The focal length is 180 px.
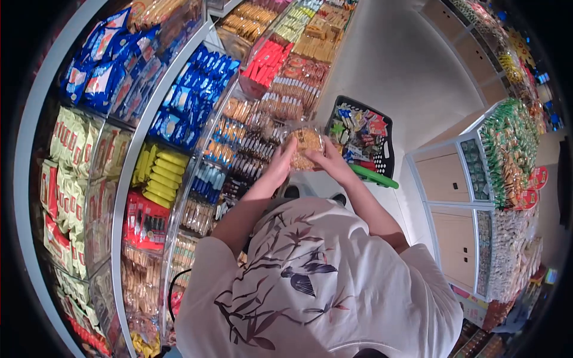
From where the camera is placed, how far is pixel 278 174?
44.4 centimetres

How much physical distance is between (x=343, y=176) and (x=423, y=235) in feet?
5.751

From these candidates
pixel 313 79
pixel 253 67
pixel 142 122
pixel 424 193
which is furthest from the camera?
pixel 424 193

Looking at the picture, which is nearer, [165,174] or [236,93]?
[165,174]

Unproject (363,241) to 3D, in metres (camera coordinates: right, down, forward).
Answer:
(0.108, 0.090, 0.257)

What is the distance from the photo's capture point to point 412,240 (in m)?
1.523

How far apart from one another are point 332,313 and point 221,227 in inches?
13.58

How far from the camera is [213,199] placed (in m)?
0.689

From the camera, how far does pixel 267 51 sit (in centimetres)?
66.8

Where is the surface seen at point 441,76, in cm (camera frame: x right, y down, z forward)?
(172.1, -123.0, 131.9)

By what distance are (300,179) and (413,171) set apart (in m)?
1.053

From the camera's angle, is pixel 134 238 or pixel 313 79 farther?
pixel 313 79

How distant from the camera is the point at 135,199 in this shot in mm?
352

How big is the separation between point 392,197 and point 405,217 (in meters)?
0.254

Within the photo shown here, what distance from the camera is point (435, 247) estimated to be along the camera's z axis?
1.504 m

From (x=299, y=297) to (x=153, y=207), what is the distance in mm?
429

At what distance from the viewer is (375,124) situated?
96.7cm

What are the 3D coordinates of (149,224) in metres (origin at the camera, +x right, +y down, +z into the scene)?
(-0.381, 0.112, 0.365)

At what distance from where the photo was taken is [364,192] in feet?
1.263

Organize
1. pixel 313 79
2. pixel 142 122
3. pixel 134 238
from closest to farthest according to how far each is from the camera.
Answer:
pixel 142 122 < pixel 134 238 < pixel 313 79

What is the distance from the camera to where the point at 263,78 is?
2.212 feet

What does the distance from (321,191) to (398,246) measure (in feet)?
3.606
